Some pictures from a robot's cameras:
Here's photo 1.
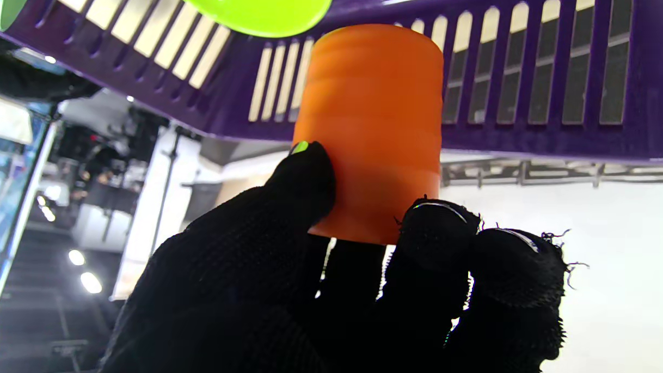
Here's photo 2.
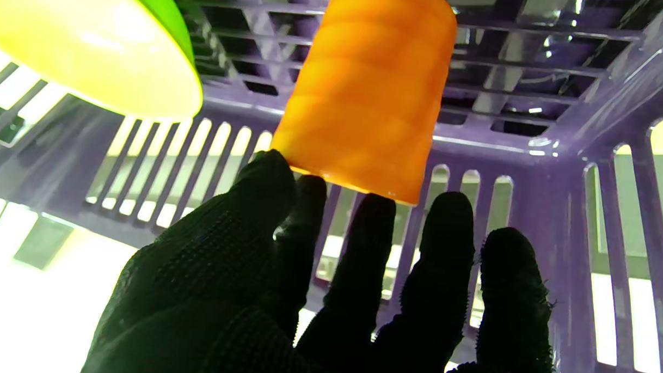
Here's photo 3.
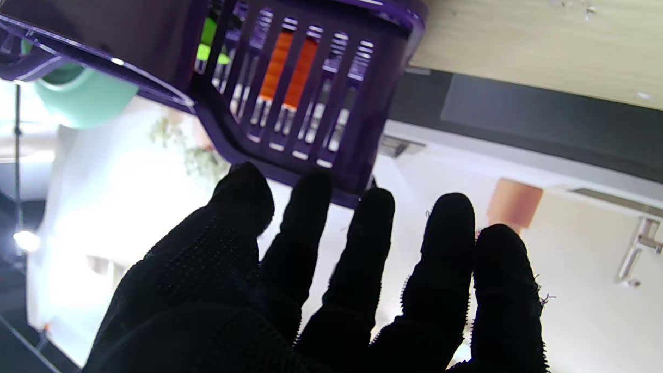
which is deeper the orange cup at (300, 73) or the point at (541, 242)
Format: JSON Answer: {"value": "point at (541, 242)"}
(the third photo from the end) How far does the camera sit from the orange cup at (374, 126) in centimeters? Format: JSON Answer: {"value_cm": 11.9}
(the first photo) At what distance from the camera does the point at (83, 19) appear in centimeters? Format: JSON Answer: {"value_cm": 24.8}
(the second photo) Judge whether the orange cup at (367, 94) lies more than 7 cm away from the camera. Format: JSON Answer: {"value": true}
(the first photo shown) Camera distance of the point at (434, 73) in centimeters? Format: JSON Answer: {"value_cm": 13.3}
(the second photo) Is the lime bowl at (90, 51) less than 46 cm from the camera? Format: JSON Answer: {"value": true}
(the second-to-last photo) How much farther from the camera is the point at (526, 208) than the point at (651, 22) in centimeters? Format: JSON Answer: {"value_cm": 7.9}
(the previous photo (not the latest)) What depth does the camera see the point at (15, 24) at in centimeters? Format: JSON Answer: {"value_cm": 17.4}
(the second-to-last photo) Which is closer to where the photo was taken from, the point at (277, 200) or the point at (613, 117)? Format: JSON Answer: {"value": "point at (277, 200)"}
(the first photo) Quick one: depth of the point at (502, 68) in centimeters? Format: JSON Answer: {"value_cm": 24.3}
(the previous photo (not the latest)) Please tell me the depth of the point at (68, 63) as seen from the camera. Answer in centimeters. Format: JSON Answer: {"value_cm": 19.7}
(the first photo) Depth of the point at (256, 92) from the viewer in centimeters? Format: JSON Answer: {"value_cm": 36.2}
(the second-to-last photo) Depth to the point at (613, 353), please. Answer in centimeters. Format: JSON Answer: {"value_cm": 13.2}
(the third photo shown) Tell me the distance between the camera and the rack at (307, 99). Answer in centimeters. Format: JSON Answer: {"value_cm": 22.9}
